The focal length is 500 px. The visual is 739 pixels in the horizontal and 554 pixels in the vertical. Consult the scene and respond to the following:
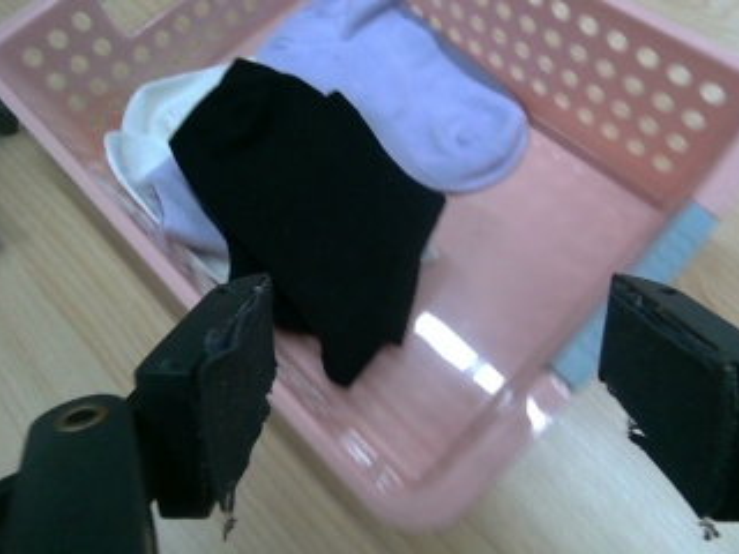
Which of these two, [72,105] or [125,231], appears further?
[72,105]

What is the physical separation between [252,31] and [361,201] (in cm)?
16.4

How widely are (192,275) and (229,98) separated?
0.108 metres

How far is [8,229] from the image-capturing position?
304 mm

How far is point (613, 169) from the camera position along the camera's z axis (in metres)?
0.260

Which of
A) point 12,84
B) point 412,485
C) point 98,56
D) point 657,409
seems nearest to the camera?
point 657,409

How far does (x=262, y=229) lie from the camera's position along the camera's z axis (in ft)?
0.826

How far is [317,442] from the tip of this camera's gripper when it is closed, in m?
0.069

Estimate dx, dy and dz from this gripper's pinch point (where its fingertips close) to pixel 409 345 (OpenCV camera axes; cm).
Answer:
(0.5, 2.7, 13.2)

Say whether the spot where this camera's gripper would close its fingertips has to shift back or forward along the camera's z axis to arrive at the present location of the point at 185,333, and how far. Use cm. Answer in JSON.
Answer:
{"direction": "back", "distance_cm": 3.4}

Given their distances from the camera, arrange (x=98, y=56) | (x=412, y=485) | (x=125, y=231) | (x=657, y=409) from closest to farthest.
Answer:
1. (x=657, y=409)
2. (x=125, y=231)
3. (x=412, y=485)
4. (x=98, y=56)

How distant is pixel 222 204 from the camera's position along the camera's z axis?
25.7cm

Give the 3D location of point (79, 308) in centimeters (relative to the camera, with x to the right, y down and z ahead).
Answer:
(-15.6, 1.7, 27.8)

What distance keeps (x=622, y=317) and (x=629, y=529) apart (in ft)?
0.537

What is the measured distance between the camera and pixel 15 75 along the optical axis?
252 millimetres

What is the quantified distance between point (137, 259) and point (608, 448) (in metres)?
0.259

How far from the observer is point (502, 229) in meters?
0.259

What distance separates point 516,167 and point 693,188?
98 mm

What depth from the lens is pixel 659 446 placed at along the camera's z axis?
8.1 cm

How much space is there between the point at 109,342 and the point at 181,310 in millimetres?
41

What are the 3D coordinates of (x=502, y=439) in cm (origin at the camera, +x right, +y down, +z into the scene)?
(3.9, 4.8, 14.5)

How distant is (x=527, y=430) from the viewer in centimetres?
14.6

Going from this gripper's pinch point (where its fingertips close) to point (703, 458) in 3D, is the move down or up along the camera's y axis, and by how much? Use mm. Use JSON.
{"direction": "down", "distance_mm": 20}

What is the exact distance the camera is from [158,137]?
0.303 meters

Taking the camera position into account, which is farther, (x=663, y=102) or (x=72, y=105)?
(x=72, y=105)

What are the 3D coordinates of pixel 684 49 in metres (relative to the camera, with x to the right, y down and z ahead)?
(0.126, -0.091, 0.193)

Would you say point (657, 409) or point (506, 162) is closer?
point (657, 409)
